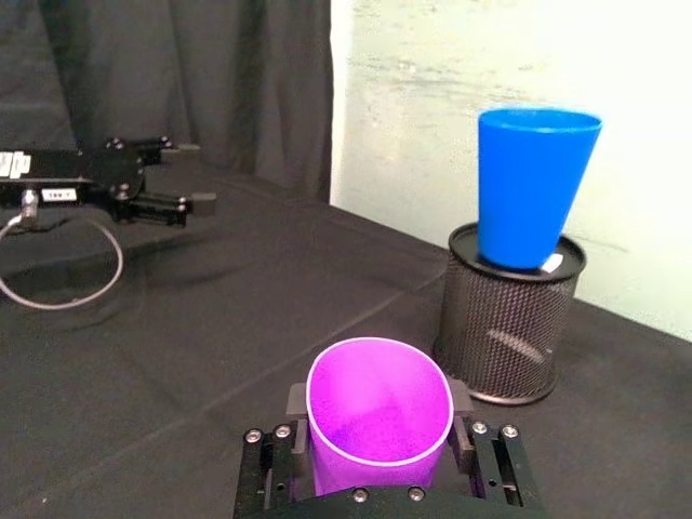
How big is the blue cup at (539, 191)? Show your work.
True size: about 9.4 cm
Endpoints: (539, 266), (540, 108)
Size in pixels = sqrt((540 - 539)^2 + (266 - 108)^2) = 158 px
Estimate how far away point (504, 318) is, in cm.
25.4
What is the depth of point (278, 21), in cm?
82.3
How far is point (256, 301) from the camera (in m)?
0.391
